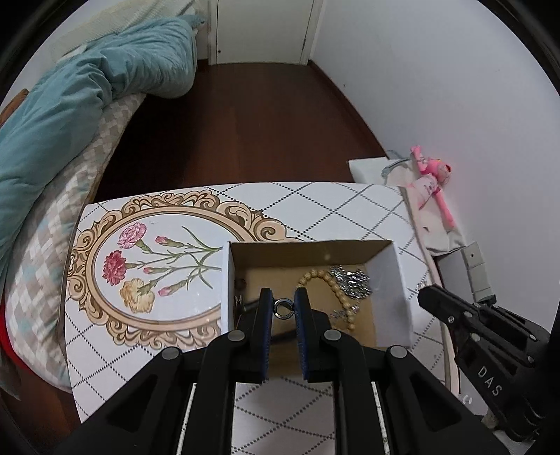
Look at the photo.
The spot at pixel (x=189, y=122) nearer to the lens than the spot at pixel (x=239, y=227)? nope
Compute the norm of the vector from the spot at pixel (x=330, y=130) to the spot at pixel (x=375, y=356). Approximately 122.6 centimeters.
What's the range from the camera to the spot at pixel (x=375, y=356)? The camera is 6.7 centimeters from the spot at pixel (x=375, y=356).
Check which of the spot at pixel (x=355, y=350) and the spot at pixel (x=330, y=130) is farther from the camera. I think the spot at pixel (x=330, y=130).
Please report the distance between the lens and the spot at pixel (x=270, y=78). The camera is 131.7 centimeters from the spot at pixel (x=270, y=78).
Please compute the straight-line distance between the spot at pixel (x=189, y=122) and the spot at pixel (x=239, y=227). It's about 104.5 centimeters.
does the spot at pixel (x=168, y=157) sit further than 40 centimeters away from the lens yep
